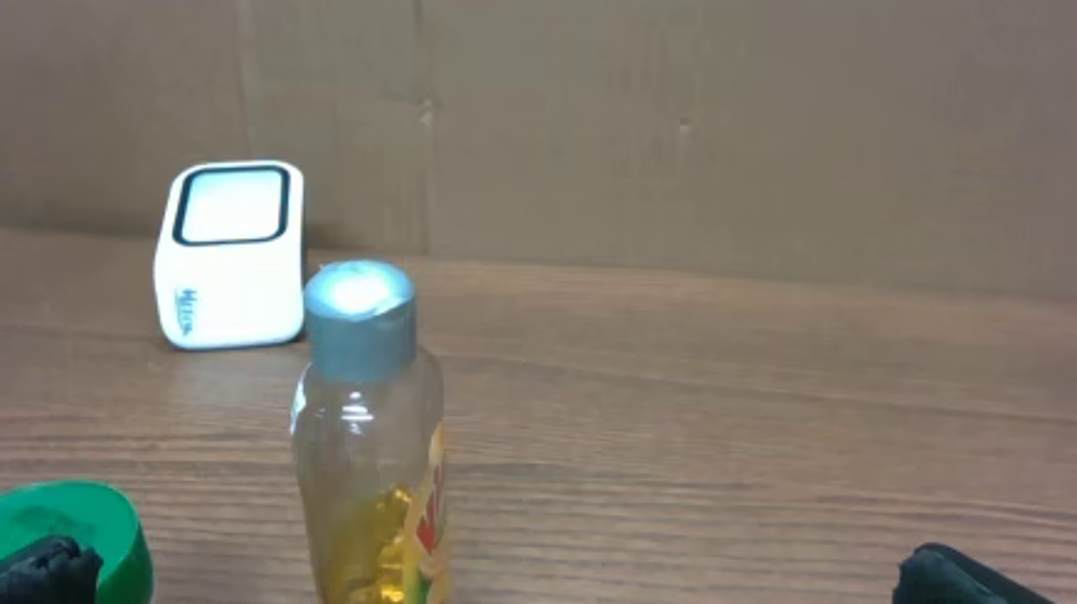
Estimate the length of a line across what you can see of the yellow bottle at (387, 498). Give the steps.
Physical size ~ 4.1 cm
Edges: (304, 503), (442, 495)
Size in the image = sqrt((442 - 304)**2 + (503 - 495)**2) = 138 px
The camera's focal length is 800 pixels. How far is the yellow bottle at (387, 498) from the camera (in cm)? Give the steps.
Depth = focal length * physical size / size in the image = 800 * 4.1 / 138 = 23.8 cm
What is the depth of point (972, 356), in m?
0.513
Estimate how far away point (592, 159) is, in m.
0.604
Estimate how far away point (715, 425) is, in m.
0.443
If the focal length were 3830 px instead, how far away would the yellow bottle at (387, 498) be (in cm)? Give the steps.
Depth = focal length * physical size / size in the image = 3830 * 4.1 / 138 = 113.8 cm
